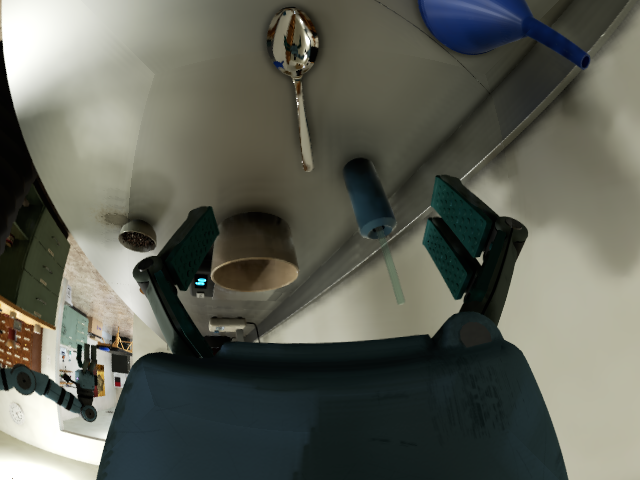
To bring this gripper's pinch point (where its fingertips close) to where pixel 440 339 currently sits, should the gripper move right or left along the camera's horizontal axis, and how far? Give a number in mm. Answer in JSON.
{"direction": "right", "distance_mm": 22}

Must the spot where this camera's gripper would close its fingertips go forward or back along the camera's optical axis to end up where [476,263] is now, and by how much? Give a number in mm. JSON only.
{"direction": "back", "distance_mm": 33}

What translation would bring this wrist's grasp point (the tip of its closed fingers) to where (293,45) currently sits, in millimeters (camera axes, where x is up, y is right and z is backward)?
(142, -22, -22)

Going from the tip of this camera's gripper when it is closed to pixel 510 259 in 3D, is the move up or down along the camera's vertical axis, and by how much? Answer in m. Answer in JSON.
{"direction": "down", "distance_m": 0.020}

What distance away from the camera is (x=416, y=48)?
16.2 centimetres

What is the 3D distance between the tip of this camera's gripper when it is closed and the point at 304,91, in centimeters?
13.9

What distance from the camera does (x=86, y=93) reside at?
123 mm

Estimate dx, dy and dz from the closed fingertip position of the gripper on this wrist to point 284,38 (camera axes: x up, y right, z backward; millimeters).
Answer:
(144, -29, -15)

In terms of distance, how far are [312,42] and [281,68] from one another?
3.3 cm

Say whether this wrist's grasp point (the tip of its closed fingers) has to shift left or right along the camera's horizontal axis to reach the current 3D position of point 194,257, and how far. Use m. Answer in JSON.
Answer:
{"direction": "left", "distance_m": 0.061}

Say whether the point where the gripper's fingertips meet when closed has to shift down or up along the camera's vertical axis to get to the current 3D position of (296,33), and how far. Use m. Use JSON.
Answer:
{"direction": "up", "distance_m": 0.147}

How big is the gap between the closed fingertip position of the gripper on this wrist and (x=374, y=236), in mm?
147

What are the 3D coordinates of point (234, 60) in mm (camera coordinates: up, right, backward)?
(148, -70, -155)

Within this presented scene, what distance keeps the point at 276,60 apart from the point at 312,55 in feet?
0.095

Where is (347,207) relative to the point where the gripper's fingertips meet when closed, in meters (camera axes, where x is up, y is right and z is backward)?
(0.036, 0.041, -0.240)

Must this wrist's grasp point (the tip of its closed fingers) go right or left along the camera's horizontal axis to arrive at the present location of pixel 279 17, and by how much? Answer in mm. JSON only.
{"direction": "left", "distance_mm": 31}

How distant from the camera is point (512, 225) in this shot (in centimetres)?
7.1

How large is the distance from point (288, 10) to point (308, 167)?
0.587 feet

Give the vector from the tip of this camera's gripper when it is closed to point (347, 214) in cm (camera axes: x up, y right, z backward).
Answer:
(2.7, 4.3, -25.7)

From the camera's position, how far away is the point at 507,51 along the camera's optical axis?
150 millimetres
